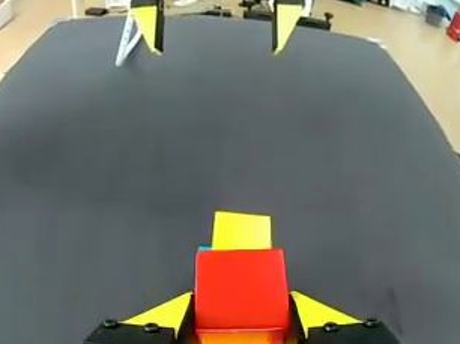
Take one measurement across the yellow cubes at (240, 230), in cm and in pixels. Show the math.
Actual span ≈ 3.1 cm
Edges: (212, 230), (271, 230)
Apparent span = 271 − 212 = 59 px
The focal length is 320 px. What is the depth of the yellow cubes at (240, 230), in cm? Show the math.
Depth = focal length × actual span ÷ apparent span = 320 × 3.1 ÷ 59 = 16.8 cm
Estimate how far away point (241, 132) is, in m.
0.346
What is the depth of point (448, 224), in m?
0.305
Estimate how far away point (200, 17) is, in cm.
52.3
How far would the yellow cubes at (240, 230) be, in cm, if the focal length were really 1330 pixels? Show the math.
Depth = focal length × actual span ÷ apparent span = 1330 × 3.1 ÷ 59 = 69.9 cm
